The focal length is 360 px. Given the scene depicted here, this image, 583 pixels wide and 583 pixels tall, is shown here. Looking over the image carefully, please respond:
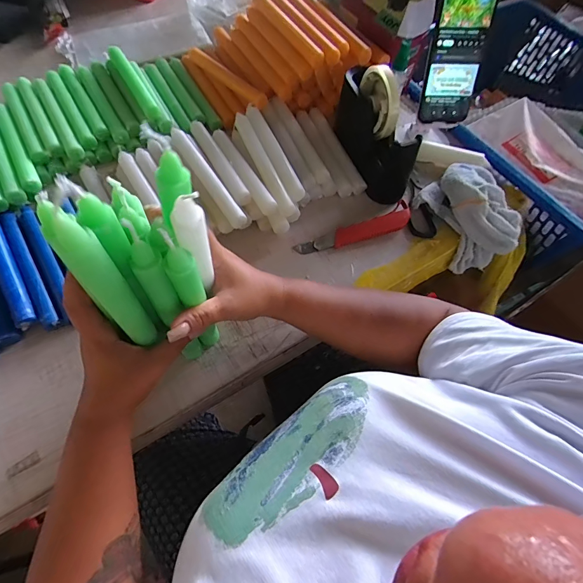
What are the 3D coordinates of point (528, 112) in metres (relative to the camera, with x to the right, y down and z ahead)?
(0.454, -0.344, 0.688)

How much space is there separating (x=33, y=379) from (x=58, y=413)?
5.0 cm

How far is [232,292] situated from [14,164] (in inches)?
16.41

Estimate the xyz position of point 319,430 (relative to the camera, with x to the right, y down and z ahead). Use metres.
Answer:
(0.022, 0.107, 0.278)

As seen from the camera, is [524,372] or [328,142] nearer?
[524,372]

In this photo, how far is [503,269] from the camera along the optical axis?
0.60 metres

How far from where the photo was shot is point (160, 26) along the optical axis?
740 millimetres

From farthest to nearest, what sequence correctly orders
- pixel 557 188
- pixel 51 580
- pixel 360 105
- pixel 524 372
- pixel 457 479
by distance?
pixel 557 188
pixel 360 105
pixel 51 580
pixel 524 372
pixel 457 479

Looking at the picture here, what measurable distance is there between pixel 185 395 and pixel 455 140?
59.3 centimetres

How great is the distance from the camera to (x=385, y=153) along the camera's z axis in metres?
0.53

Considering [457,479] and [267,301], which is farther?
[267,301]

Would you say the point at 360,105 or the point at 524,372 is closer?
the point at 524,372

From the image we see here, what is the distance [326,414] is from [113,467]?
0.610 ft

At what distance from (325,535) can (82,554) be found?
0.667 feet

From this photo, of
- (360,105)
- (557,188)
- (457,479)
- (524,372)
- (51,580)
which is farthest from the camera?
(557,188)

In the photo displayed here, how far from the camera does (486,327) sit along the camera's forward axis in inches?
12.66

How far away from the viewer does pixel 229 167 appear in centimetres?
50.6

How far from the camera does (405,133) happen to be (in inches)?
24.62

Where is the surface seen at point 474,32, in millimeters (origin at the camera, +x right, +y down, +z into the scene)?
(244, -347, 480)

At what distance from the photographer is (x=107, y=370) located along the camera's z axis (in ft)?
1.00

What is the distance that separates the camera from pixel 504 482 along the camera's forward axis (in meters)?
0.19

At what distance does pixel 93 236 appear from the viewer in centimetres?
21.8

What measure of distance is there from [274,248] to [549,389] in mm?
355
